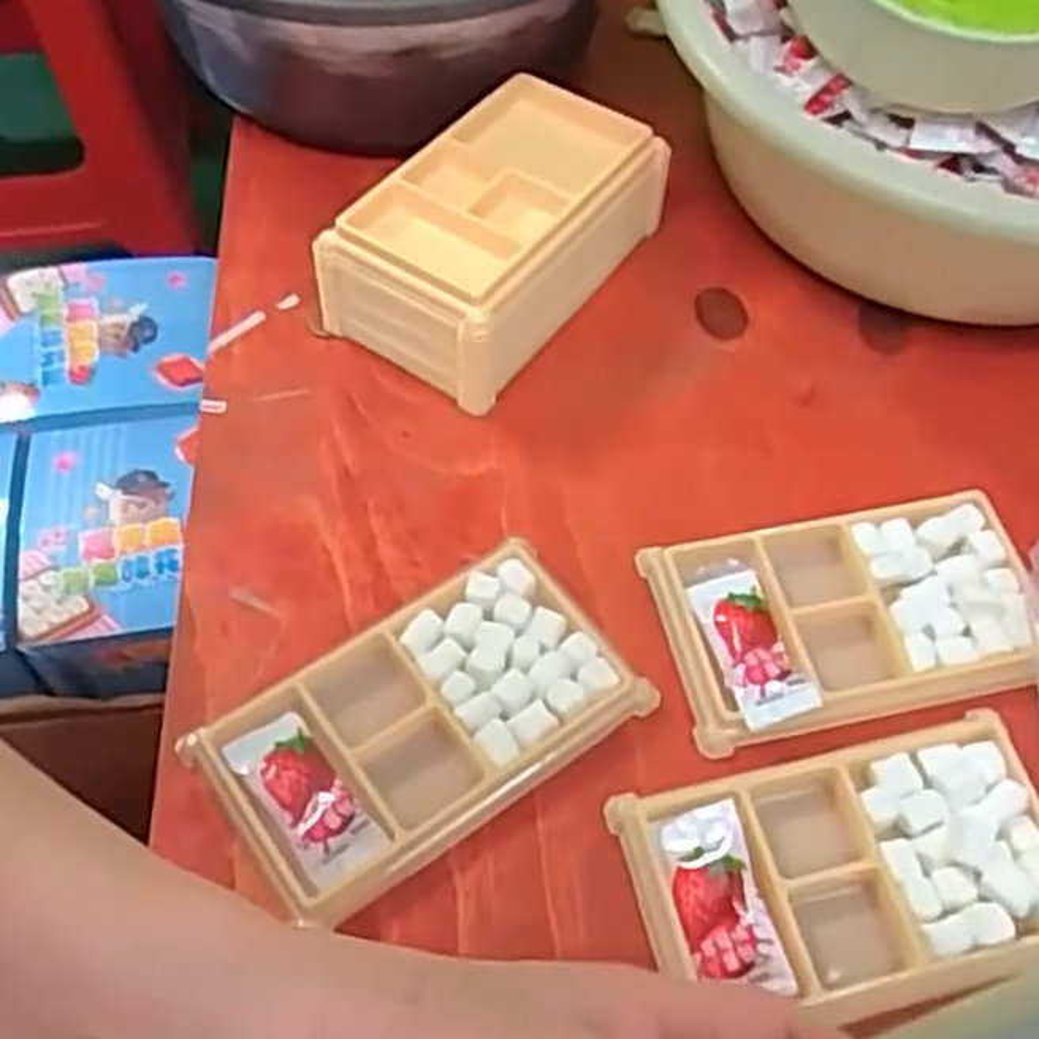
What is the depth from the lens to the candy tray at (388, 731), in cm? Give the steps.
Edges: (243, 845), (583, 611)
Real size across the view ≈ 13.5 cm
Size in pixels = √((583 - 243)² + (845 - 611)²) = 413 px
Focal length ≈ 1110 px
Depth = focal length · real size / size in pixels = 1110 · 13.5 / 413 = 36.3 cm
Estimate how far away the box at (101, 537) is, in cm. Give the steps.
Edges: (106, 416), (85, 697)
Real size across the view ≈ 18.7 cm
Size in pixels = √((106 - 85)² + (697 - 416)²) = 282 px
Depth = focal length · real size / size in pixels = 1110 · 18.7 / 282 = 73.6 cm
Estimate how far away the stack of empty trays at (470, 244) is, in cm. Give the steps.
Edges: (602, 105), (372, 352)
Real size across the view ≈ 13.9 cm
Size in pixels = √((602 - 372)² + (352 - 105)²) = 338 px
Depth = focal length · real size / size in pixels = 1110 · 13.9 / 338 = 45.6 cm
